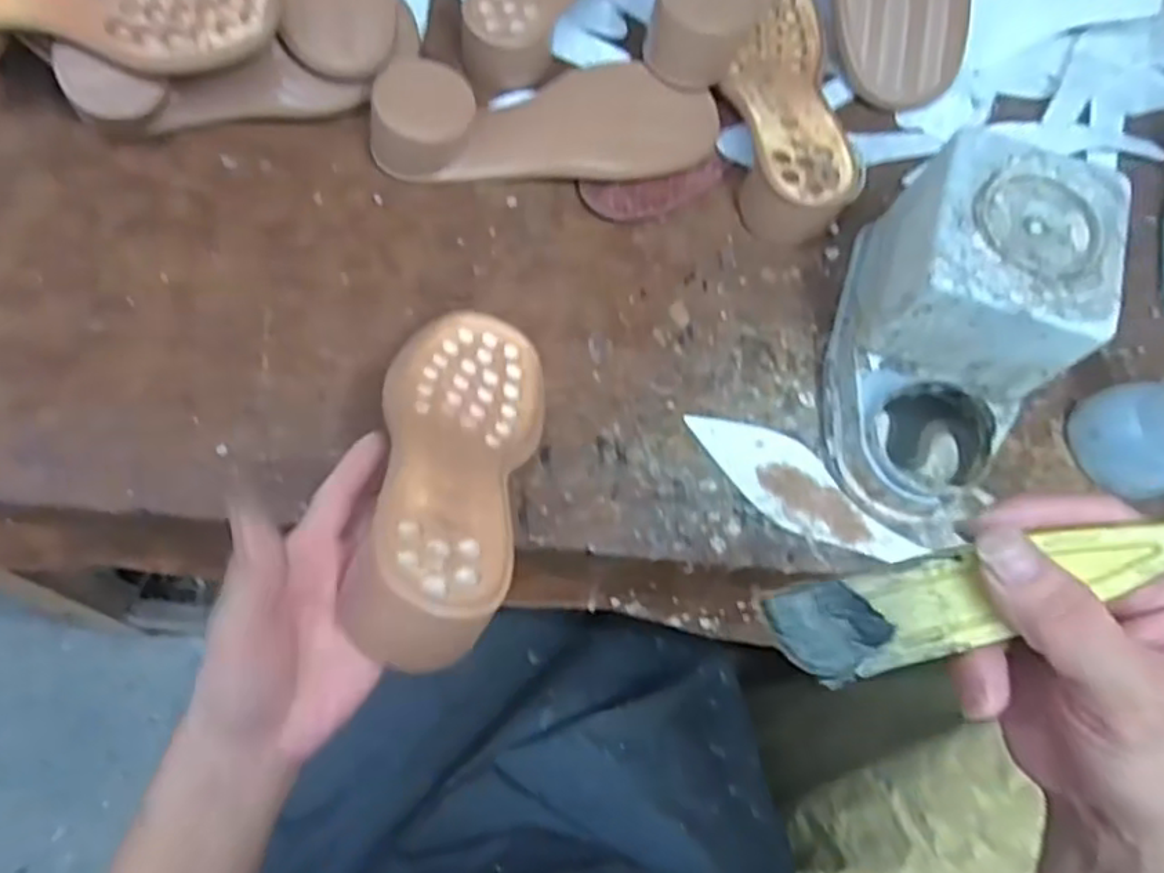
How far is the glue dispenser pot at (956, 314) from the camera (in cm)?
46.7
